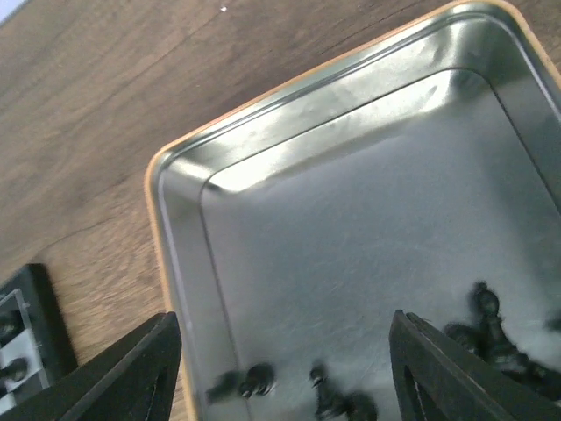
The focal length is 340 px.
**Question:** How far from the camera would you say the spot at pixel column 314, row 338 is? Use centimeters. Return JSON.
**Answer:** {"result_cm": 18.9}

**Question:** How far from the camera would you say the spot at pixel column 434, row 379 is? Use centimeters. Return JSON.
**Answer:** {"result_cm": 7.0}

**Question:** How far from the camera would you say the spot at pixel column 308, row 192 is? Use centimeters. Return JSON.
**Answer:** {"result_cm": 20.5}

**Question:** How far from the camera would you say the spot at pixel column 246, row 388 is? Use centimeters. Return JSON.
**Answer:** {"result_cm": 18.5}

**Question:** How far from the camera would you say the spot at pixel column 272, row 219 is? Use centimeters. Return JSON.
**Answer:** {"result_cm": 21.1}

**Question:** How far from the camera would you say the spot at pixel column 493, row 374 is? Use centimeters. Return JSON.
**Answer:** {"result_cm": 6.0}

